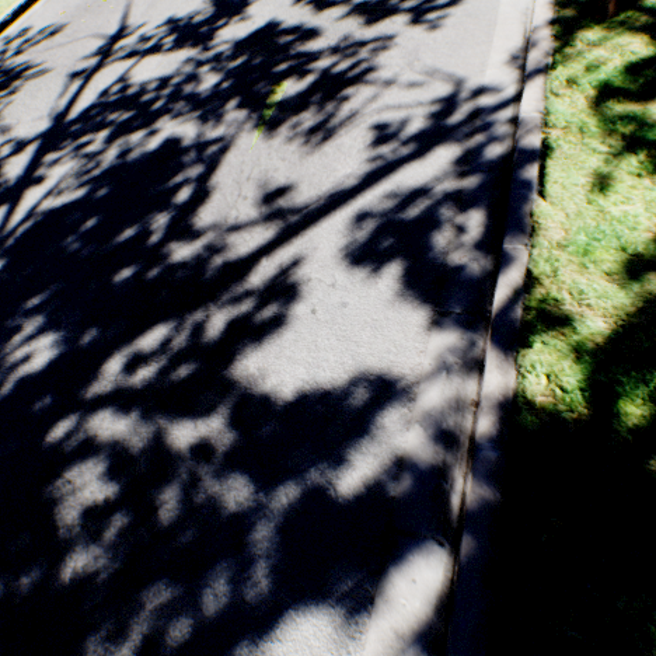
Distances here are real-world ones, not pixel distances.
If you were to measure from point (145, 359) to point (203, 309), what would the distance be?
0.55 meters

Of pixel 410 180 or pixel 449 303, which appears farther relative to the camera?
pixel 410 180

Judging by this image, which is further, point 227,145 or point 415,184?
point 227,145

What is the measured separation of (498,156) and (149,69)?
471 centimetres

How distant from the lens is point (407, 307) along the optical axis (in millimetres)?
2957

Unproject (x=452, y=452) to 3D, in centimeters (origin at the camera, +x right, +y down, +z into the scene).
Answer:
(68, 67, 240)

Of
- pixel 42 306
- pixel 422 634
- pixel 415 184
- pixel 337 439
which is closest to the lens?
pixel 422 634

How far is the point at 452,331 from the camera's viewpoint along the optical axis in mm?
2782

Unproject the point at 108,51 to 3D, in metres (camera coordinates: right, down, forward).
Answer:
(-3.08, -3.91, 6.46)

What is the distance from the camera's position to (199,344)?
10.6ft

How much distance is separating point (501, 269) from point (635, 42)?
102 inches

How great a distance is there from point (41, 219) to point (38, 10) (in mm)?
6404

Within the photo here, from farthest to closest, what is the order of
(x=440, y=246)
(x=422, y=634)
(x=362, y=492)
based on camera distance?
(x=440, y=246), (x=362, y=492), (x=422, y=634)

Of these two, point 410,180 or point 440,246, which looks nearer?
point 440,246

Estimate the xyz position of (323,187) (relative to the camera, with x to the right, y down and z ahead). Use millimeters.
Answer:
(-32, -1188, 3797)

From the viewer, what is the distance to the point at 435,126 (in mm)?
3860

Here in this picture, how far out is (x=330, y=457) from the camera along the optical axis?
2.55 m

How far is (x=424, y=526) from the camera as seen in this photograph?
7.36 feet

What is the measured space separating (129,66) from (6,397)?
15.5ft

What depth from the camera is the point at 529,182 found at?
3.11 metres

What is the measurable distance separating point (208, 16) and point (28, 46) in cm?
335

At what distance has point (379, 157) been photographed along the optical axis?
3824mm

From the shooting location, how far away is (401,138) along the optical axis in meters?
3.89
